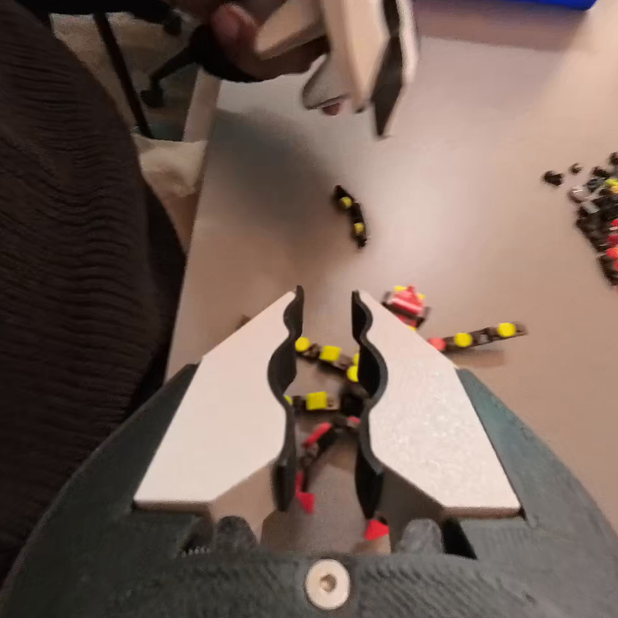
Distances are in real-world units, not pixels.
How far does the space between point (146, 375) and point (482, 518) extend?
176 millimetres

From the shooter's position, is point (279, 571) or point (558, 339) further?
point (558, 339)

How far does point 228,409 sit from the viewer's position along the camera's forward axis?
8.1 centimetres

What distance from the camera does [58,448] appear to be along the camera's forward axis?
15.7 cm

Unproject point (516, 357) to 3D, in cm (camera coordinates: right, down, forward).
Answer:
(12.3, 3.0, 21.3)

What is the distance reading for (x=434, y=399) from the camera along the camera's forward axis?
0.082 meters

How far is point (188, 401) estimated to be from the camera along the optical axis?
84 millimetres

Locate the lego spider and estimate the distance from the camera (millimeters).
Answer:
[351, 402], 182 millimeters

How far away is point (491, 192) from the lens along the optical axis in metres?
0.270

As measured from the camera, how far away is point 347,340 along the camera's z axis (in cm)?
21.0

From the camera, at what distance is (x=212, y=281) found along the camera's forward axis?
221 millimetres

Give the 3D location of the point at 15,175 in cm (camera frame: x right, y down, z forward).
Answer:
(-12.2, -5.5, 16.7)

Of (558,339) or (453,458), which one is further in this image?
(558,339)

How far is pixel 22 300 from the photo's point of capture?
154 mm

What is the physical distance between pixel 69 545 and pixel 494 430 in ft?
0.255

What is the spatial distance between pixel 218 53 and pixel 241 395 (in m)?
0.228

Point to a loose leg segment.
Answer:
(350,214)

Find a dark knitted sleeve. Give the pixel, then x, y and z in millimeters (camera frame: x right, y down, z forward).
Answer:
(4, 218), at (-119, -35, 156)

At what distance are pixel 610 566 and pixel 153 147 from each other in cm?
40.3
